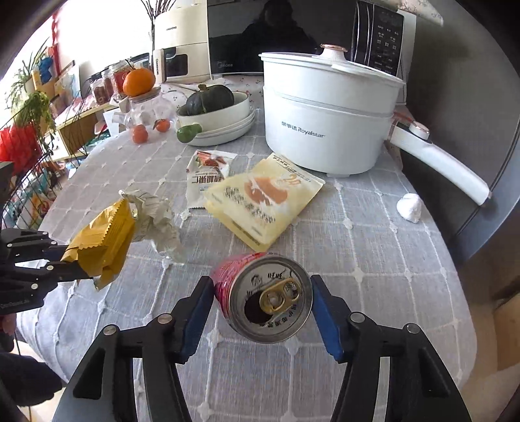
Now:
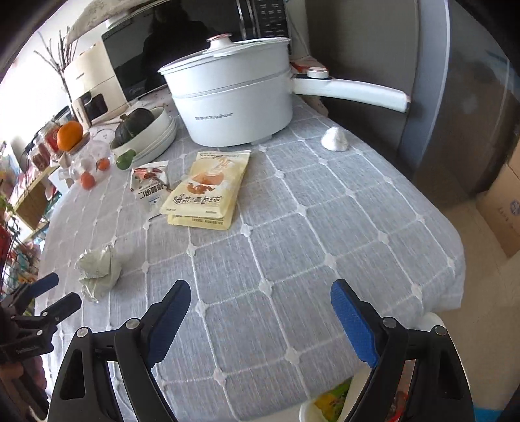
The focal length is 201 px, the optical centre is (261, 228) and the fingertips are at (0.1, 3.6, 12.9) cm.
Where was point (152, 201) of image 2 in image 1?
[203, 190]
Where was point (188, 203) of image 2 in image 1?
[238, 204]
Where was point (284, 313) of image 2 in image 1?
[299, 378]
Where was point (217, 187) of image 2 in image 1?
[275, 206]
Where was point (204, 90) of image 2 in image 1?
[303, 98]
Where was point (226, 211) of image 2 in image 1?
[271, 240]
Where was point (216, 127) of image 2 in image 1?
[299, 141]
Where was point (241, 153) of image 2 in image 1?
[315, 180]
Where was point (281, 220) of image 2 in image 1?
[334, 278]
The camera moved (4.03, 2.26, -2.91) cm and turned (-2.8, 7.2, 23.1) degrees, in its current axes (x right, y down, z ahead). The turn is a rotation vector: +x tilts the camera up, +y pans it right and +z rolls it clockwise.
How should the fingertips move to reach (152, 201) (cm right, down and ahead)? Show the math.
Same point in image 1: (203, 190)
Lens distortion: too large to triangulate
Estimated depth ≈ 26.9 cm
Right of the camera ≈ -16.3 cm
Down from the camera ≈ -4.0 cm
Offset = (right, down, depth) − fingertips = (-16.3, -4.0, 26.9) − (0.1, 3.6, 12.9) = (-16.4, -7.6, 14.0) cm
Would the fingertips close on that exact spot? no
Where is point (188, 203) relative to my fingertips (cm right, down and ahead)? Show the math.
Same point in image 1: (238, 204)
Lens distortion: too large to triangulate
Estimated depth ≈ 23.4 cm
Right of the camera ≈ -8.9 cm
Down from the camera ≈ -3.0 cm
Offset = (right, down, depth) − fingertips = (-8.9, -3.0, 23.4) − (0.1, 3.6, 12.9) = (-9.0, -6.6, 10.5) cm
Would the fingertips close on that exact spot? no
